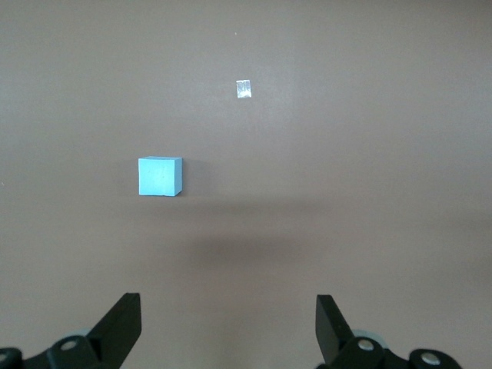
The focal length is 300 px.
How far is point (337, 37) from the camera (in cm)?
50.5
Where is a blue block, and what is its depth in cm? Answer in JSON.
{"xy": [159, 173], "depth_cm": 49.5}
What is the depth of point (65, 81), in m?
0.515
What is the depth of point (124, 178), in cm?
54.9
